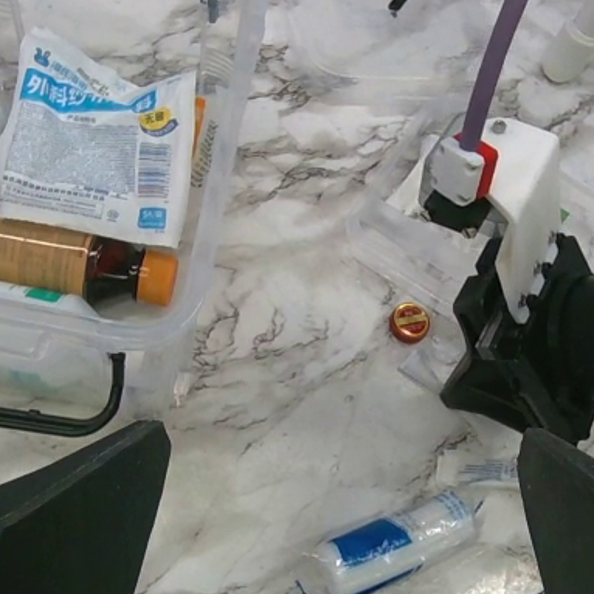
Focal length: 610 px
In the image, does the white bottle at 380,552 appear up or down from the brown bottle at 19,252?
Answer: Down
Up or down in the image: which way must the white printed packet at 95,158 move to reach the brown bottle at 19,252?
Answer: Down
On the screen, which way vertically is the small orange cap at 160,267 from the white printed packet? Up or down?
Answer: Down
From the camera's view, to reach the brown bottle at 19,252, which way must the white bottle at 380,552 travel horizontally?
Answer: Left
In the photo, does the small orange cap at 160,267 lie right or left of the white bottle at 380,552?
Answer: Left
To place the white printed packet at the white bottle at 380,552, which direction across the image would it travel, left or right?
Answer: Right
